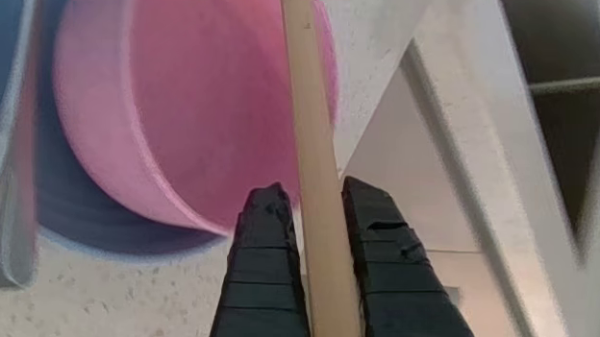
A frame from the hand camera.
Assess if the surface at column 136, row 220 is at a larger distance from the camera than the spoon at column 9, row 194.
yes

